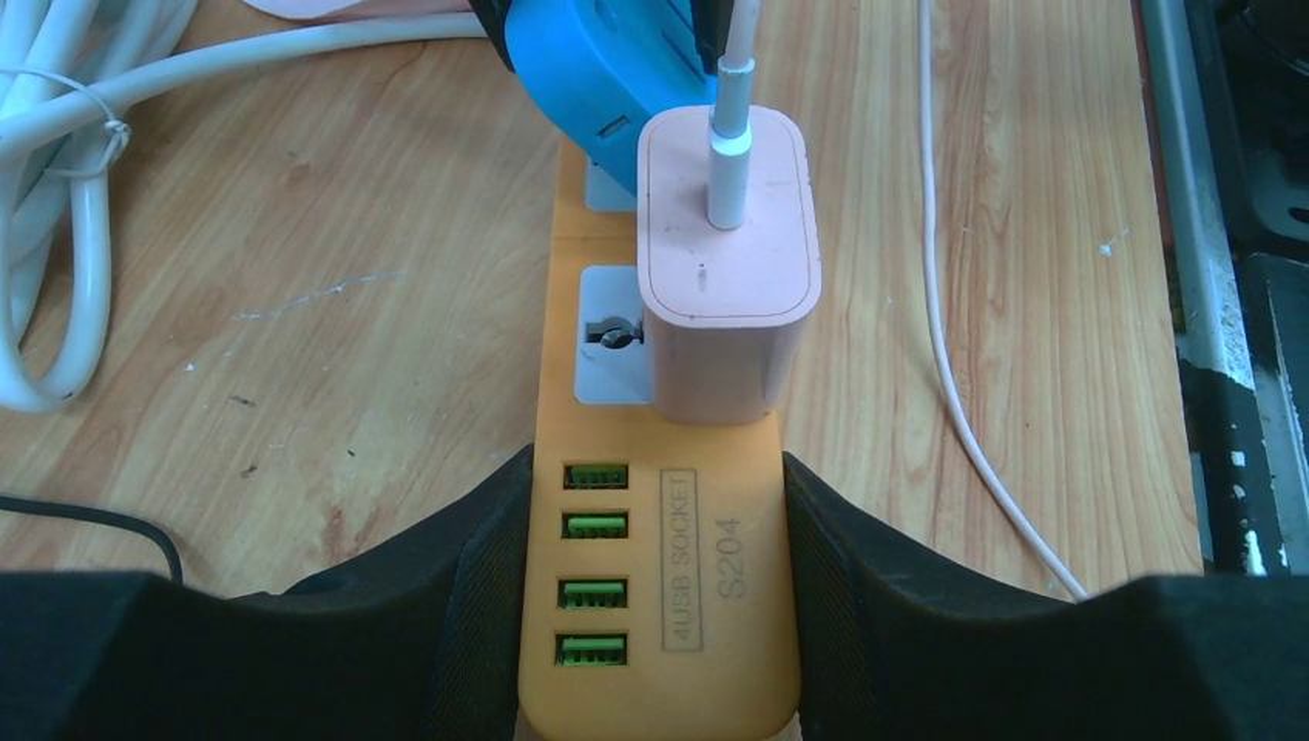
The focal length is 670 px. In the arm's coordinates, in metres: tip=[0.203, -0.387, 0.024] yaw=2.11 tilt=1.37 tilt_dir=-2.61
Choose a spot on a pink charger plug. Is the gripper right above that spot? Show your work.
Pink charger plug: at (729, 278)
Going straight down, the gripper lands at: (663, 459)
Offset right in the image ≈ 0.007 m
Offset up in the image ≈ 0.003 m
Image right, in the arm's axes = (cos(yaw), sin(yaw)) = (cos(2.11), sin(2.11)) = (-0.513, 0.858)
Image up, in the arm's axes = (-sin(yaw), cos(yaw)) = (-0.858, -0.513)
Move = offset right * image right + offset up * image up = 0.007 * (-0.513, 0.858) + 0.003 * (-0.858, -0.513) = (-0.006, 0.004) m
Goal = tip + move = (0.203, -0.387) + (-0.006, 0.004) = (0.197, -0.383) m
Distance to move = sqrt((-0.006)^2 + 0.004^2) = 0.007 m
Lined up (within 0.02 m)? 0.007 < 0.02, so yes
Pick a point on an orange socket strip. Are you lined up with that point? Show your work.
Orange socket strip: at (666, 663)
Going straight down, the gripper lands at: (663, 459)
Offset right in the image ≈ 0.001 m
Offset up in the image ≈ -0.044 m
Image right, in the arm's axes = (cos(yaw), sin(yaw)) = (cos(2.11), sin(2.11)) = (-0.513, 0.858)
Image up, in the arm's axes = (-sin(yaw), cos(yaw)) = (-0.858, -0.513)
Move = offset right * image right + offset up * image up = 0.001 * (-0.513, 0.858) + (-0.044) * (-0.858, -0.513) = (0.037, 0.023) m
Goal = tip + move = (0.203, -0.387) + (0.037, 0.023) = (0.240, -0.364) m
Distance to move = sqrt(0.037^2 + 0.023^2) = 0.044 m
Lined up (within 0.02 m)? 0.044 >= 0.02, so no
